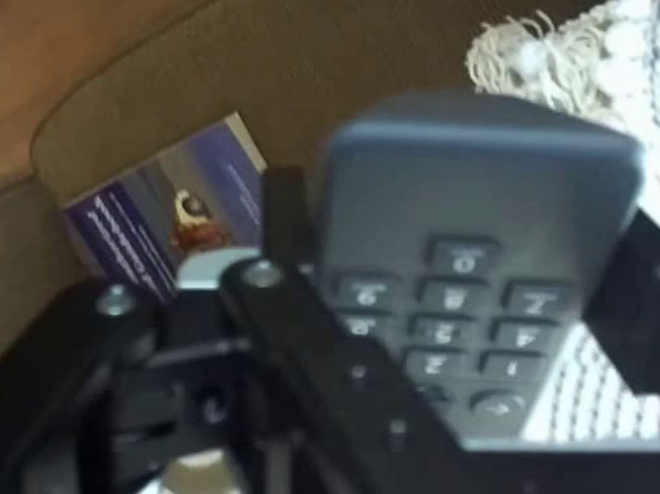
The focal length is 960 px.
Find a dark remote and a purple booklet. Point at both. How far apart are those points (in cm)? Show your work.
Dark remote: at (479, 185), depth ≈ 13.4 cm
Purple booklet: at (178, 209), depth ≈ 75.5 cm
Offset across the image ≈ 10.7 cm
Depth offset = 75.5 - 13.4 = 62.1 cm
Distance = √(offset across the image² + depth offset²) = √(10.7² + 62.1²) = 63.0 cm
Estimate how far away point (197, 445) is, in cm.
12.1
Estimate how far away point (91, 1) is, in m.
1.551
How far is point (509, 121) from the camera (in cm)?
13.6
